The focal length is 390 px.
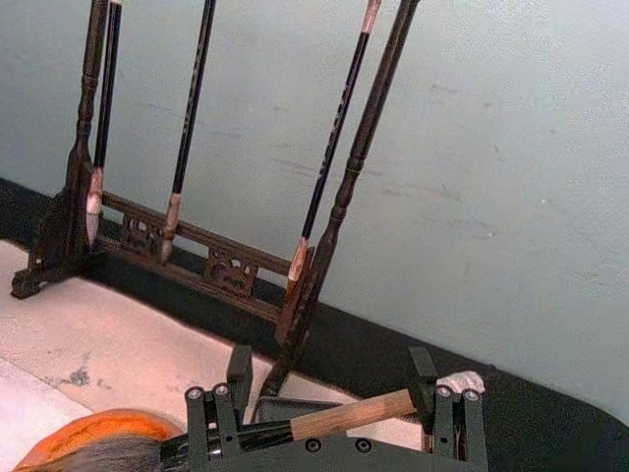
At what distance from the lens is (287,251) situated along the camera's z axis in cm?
51.1

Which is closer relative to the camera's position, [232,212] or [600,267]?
[600,267]

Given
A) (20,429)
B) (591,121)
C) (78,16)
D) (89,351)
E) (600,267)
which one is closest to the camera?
(20,429)

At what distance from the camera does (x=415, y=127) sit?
1.408ft

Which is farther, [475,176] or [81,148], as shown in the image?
[475,176]

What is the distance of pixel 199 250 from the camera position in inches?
21.51

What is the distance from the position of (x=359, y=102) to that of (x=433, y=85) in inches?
3.22

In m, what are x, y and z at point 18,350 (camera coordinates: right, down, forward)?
(-0.236, 0.092, 0.307)

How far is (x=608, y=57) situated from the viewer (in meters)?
0.366

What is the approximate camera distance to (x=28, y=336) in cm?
32.2

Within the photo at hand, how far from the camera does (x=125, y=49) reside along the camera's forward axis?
497 mm

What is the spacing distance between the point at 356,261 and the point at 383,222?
0.060 metres

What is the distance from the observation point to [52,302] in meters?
0.366

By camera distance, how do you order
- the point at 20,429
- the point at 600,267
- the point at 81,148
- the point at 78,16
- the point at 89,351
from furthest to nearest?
the point at 78,16 > the point at 600,267 > the point at 81,148 > the point at 89,351 > the point at 20,429

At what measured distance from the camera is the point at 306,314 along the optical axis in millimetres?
327

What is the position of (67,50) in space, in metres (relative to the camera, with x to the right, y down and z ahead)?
(-0.334, -0.253, 0.523)

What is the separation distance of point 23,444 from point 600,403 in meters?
0.568

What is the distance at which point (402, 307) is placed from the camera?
1.601ft

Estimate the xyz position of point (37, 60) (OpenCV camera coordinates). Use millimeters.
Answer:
(-386, -247, 539)

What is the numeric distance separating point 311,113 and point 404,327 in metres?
0.290

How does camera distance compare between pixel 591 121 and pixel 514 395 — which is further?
pixel 514 395

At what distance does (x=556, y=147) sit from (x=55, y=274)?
526 mm

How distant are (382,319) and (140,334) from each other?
0.946 ft
